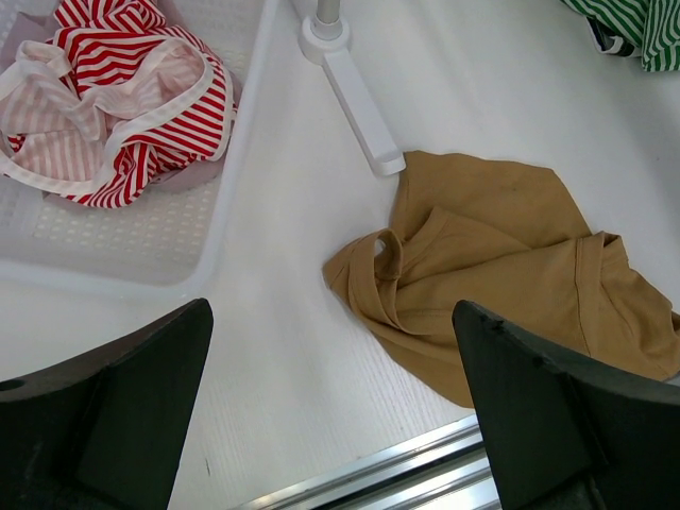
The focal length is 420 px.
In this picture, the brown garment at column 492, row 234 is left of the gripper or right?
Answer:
Right.
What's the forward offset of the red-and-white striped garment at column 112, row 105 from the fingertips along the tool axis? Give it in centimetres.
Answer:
22.5 cm.
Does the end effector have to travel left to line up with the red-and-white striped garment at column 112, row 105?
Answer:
Yes.
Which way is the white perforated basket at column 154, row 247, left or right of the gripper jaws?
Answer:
Left.
